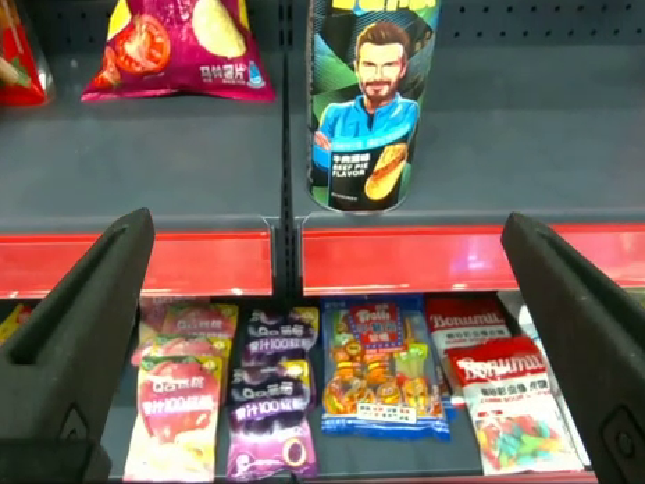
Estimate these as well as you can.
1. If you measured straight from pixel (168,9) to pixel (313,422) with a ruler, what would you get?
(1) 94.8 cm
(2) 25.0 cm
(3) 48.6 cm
(3)
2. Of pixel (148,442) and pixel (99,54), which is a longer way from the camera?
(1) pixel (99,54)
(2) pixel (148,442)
(2)
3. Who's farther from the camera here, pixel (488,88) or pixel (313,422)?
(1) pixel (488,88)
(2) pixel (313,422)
(2)
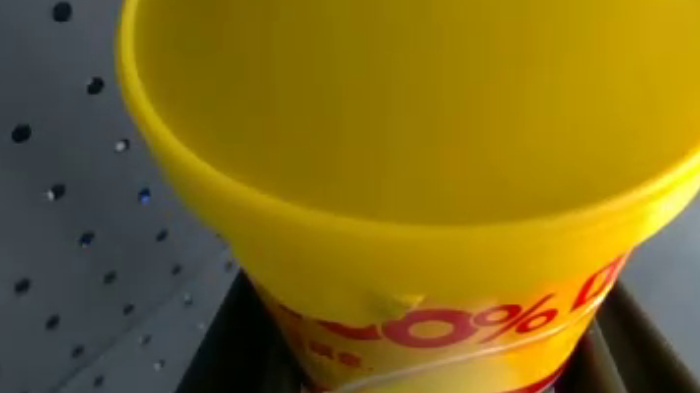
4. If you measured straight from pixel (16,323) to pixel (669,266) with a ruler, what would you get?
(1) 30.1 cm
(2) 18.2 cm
(1)
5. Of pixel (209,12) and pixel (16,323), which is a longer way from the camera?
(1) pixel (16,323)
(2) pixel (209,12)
(1)
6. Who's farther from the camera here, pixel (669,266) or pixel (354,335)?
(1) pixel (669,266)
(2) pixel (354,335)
(1)
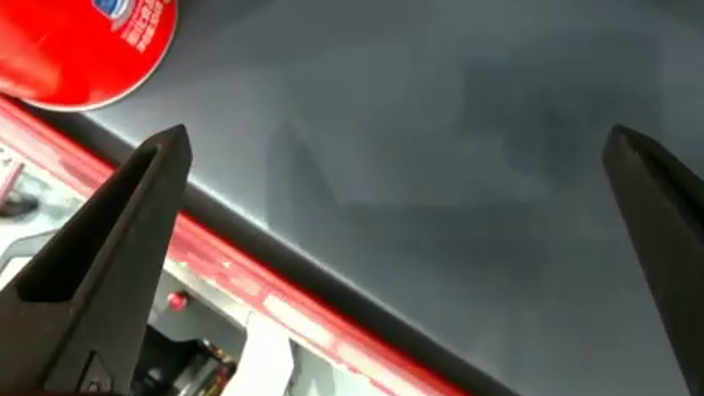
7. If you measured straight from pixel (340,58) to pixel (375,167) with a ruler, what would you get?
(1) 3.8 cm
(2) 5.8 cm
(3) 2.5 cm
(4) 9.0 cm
(1)
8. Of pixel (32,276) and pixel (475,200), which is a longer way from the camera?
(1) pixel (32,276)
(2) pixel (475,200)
(2)
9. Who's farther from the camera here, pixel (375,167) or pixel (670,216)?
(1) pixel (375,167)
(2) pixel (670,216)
(1)
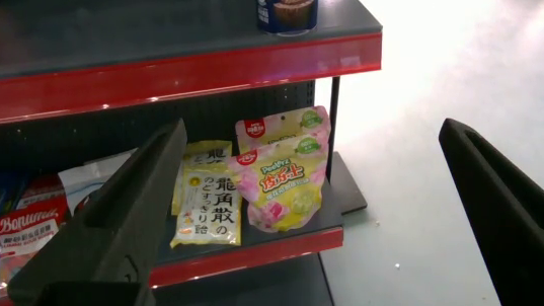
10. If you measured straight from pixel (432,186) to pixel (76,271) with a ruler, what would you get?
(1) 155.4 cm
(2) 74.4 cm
(1)
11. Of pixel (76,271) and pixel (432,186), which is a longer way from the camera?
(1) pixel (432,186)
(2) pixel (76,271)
(1)
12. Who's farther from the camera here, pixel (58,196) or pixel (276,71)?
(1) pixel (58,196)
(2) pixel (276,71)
(1)
